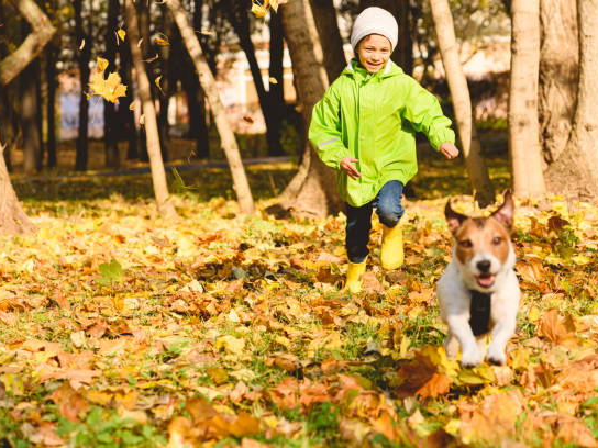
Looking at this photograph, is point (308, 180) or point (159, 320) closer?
point (159, 320)

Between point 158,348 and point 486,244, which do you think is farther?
point 158,348

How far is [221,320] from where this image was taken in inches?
174

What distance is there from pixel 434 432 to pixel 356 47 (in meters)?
2.66

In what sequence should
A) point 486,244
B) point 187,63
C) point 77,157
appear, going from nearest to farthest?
point 486,244
point 77,157
point 187,63

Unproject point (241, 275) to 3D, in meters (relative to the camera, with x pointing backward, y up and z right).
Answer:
(-5.64, -0.42, -0.47)

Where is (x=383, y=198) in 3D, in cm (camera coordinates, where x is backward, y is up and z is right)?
(-462, 17, 56)

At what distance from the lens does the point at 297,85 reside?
8.79m

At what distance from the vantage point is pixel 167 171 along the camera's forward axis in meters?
20.4

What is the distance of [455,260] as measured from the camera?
2.88 meters

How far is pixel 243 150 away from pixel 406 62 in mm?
17782

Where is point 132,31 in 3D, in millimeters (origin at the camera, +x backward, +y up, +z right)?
(-9017, 2503, -2160)

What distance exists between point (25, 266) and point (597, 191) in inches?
246

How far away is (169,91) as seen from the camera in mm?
27981

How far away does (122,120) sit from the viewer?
26.6m

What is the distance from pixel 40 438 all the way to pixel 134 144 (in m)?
24.6

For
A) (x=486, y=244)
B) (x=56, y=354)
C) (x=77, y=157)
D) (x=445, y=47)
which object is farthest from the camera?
(x=77, y=157)

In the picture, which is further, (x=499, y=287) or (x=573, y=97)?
(x=573, y=97)

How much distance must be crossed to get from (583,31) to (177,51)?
24645 millimetres

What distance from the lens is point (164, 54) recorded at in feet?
87.3

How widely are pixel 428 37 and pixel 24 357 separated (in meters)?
32.7

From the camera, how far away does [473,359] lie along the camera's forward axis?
2793 mm

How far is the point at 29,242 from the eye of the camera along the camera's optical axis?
7372 mm
